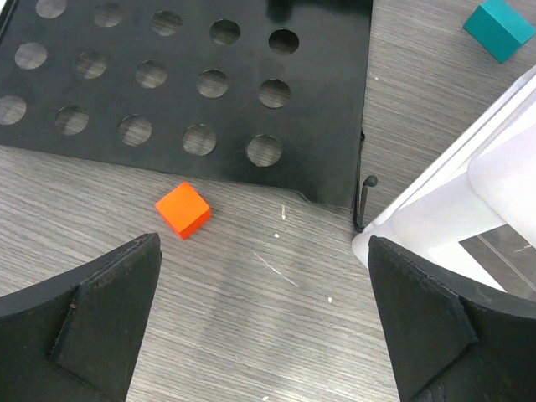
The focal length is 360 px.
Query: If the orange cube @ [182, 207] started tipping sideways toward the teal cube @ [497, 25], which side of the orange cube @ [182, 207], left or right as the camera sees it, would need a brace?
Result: Right
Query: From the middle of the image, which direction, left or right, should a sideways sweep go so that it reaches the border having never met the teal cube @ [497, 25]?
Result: Left
